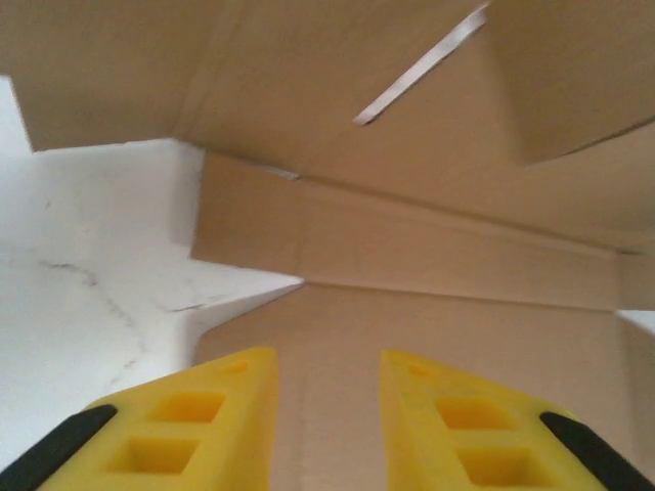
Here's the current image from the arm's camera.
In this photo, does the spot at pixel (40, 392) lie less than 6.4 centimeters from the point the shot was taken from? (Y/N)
N
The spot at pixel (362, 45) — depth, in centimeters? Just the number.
11.2
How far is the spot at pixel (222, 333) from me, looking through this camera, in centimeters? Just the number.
16.0
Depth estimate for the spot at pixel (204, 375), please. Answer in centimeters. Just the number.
7.5
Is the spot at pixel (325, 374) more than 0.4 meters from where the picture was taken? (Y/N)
N
